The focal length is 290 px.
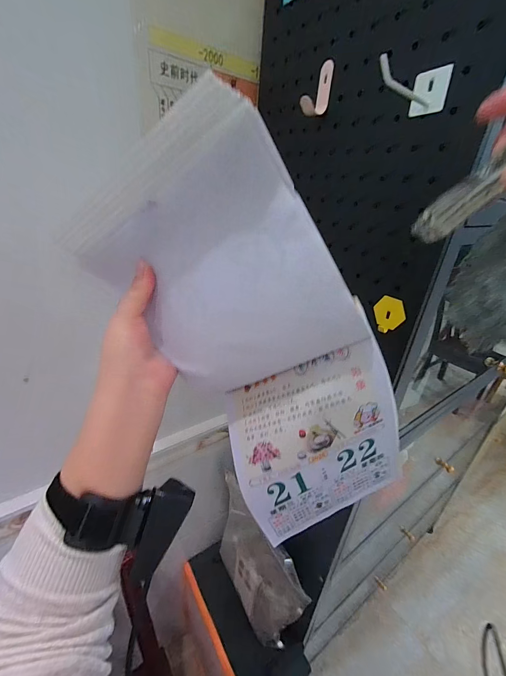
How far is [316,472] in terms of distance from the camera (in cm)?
29.2

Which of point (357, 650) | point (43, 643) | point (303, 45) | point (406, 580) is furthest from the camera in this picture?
point (406, 580)

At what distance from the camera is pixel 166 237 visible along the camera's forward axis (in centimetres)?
22.4

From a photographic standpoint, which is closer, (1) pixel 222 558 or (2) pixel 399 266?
(2) pixel 399 266

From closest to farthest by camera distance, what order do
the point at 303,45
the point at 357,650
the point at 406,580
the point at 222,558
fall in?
the point at 303,45 < the point at 222,558 < the point at 357,650 < the point at 406,580

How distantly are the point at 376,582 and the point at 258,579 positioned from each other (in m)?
0.828

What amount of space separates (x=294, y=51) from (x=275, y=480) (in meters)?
0.503

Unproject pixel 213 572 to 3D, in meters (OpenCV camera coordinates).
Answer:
(-0.119, 0.705, 0.865)

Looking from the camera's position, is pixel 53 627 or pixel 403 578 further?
pixel 403 578

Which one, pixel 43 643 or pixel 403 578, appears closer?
pixel 43 643

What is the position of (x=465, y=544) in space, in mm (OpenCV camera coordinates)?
(1082, 1048, 1466)

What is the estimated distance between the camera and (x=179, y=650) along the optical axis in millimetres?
1057

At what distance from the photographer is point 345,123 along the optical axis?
325 mm

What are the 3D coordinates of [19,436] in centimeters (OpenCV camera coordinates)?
(-40.5, 17.2, 50.0)

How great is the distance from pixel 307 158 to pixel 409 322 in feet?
0.816

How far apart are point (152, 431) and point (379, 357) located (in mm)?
210

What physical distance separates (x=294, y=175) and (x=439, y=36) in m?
0.189

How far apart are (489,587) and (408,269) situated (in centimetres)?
193.8

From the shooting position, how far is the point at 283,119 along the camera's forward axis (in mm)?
396

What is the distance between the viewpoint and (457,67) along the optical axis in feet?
0.771

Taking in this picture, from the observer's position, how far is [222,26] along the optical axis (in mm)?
394

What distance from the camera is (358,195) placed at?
331 mm

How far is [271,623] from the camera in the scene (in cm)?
70.5
